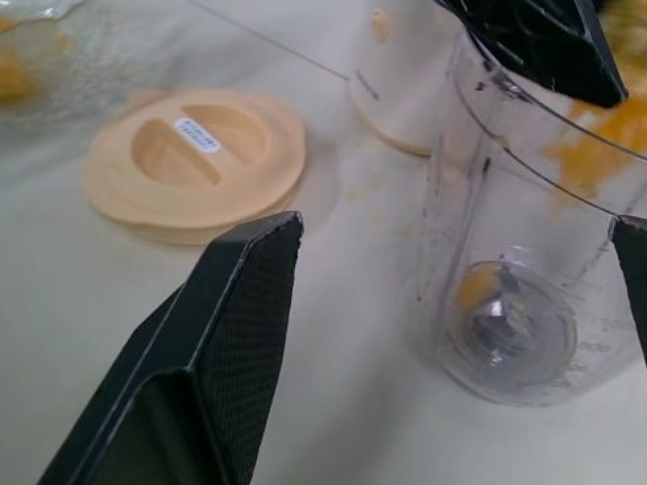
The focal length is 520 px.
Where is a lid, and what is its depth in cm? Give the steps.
Position in the image: (199, 161)
Edges: (86, 165), (302, 165)
Span in the image = 302 - 86 = 216 px
True span ≈ 12.7 cm
Distance from the camera = focal length × true span / span in the image = 520 × 12.7 / 216 = 30.6 cm
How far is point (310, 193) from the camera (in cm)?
34.4
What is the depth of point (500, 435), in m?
0.253
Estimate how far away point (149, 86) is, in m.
0.391
